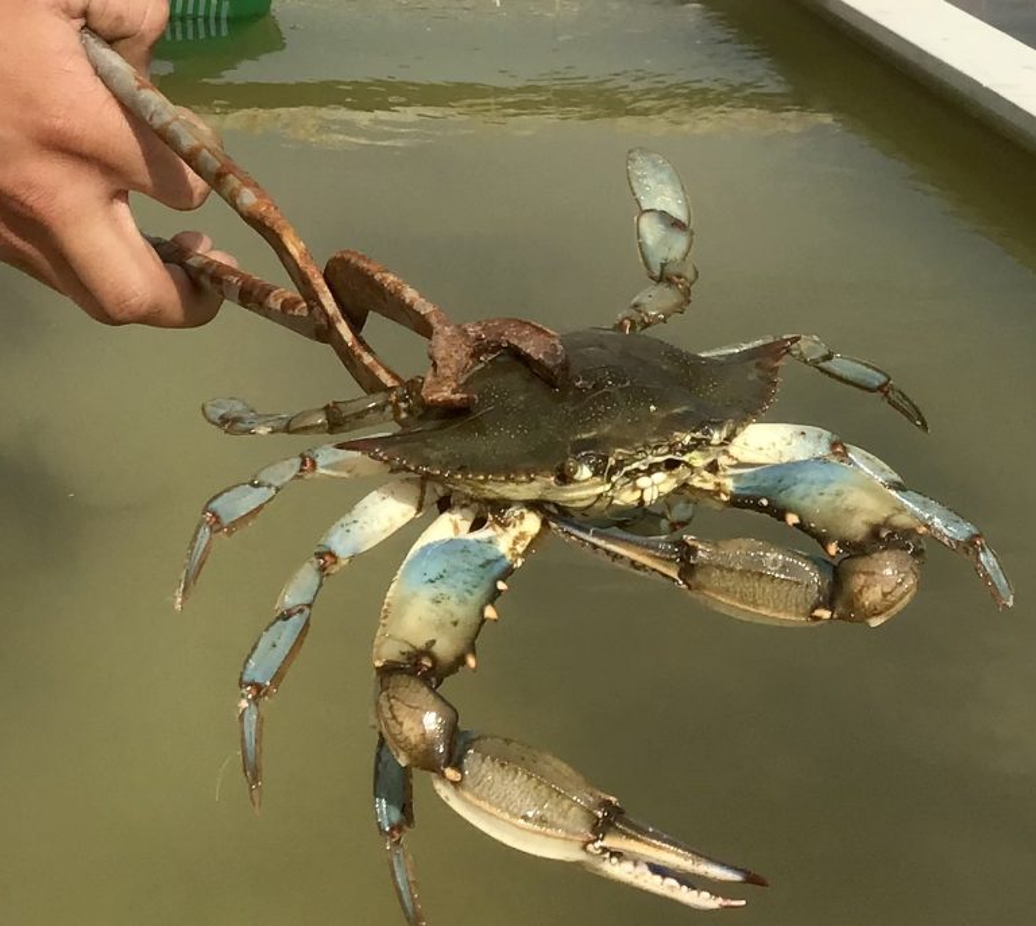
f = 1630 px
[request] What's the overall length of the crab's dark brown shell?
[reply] Approx. 0.150 m
